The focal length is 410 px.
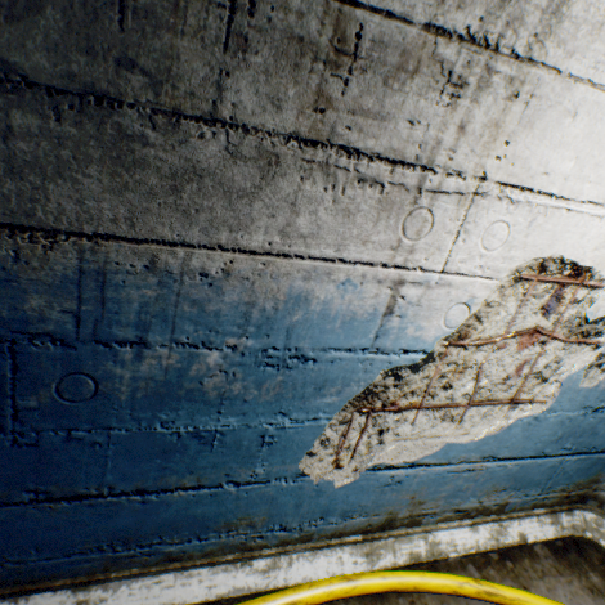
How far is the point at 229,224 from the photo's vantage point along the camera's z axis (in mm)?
1114

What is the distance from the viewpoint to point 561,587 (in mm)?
2479

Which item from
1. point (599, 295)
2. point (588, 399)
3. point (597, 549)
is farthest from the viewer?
point (597, 549)

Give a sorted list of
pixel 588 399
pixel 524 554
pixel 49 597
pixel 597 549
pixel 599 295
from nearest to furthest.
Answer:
1. pixel 49 597
2. pixel 599 295
3. pixel 588 399
4. pixel 524 554
5. pixel 597 549

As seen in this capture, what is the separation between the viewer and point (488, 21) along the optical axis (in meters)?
1.03

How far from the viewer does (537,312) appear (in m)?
1.75

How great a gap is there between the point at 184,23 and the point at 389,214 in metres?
0.76

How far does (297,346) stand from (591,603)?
7.56ft

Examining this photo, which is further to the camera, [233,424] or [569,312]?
[569,312]

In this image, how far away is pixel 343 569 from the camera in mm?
2130

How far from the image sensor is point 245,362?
138 cm

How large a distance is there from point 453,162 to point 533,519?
7.73ft

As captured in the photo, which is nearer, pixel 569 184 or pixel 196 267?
pixel 196 267

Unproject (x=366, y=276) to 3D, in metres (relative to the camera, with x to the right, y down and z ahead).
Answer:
(0.20, -0.09, 1.37)

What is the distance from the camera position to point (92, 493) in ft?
4.79

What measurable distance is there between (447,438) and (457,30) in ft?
5.40

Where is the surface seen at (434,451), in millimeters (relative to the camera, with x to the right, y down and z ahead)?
(592, 665, 2019)

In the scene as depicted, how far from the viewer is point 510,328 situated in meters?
1.75

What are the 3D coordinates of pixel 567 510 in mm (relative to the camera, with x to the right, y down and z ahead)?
(1583, 1235, 2776)

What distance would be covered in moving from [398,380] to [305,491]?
64cm

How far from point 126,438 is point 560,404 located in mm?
1992

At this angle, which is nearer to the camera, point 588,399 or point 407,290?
point 407,290

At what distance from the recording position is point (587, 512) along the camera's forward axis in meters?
2.83
